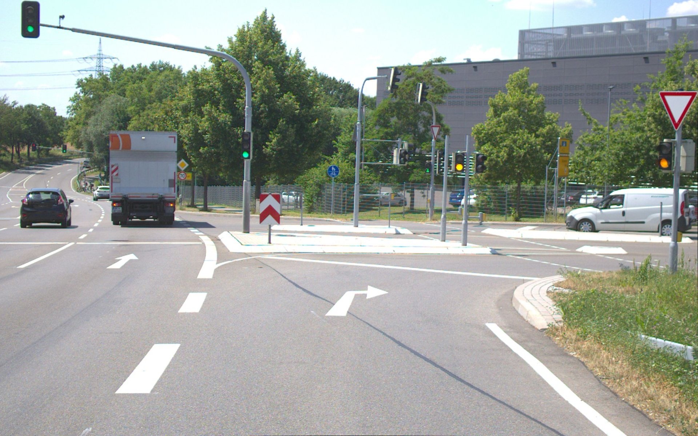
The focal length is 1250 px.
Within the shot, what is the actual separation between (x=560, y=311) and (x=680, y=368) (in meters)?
4.98

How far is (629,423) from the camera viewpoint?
840cm

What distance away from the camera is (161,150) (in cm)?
4681

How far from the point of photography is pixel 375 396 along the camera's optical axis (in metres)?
9.27

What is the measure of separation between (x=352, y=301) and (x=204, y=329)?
401cm

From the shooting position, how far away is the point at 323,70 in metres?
71.5

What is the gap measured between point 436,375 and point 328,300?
22.4 ft

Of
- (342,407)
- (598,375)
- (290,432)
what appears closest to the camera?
(290,432)

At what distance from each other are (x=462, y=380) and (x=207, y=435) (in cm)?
297

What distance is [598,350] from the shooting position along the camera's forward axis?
11.4 m

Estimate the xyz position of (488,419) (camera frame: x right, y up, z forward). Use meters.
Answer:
(0.96, -1.37, 8.38)

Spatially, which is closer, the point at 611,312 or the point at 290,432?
the point at 290,432

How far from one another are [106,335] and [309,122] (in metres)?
57.9

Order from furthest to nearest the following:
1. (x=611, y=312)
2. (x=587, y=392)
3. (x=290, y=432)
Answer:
(x=611, y=312) > (x=587, y=392) > (x=290, y=432)

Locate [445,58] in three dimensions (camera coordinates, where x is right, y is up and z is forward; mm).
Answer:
(6318, 9823, 79199)

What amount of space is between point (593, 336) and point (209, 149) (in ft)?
195

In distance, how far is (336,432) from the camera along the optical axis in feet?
25.7

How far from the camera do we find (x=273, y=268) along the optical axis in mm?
23705

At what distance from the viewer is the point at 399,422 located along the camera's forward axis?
821cm

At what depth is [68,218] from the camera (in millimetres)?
45305

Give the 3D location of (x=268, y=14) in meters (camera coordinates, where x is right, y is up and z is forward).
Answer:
(-4.50, 11.35, 71.57)

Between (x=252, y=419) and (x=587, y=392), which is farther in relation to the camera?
(x=587, y=392)

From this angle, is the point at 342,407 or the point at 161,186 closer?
the point at 342,407
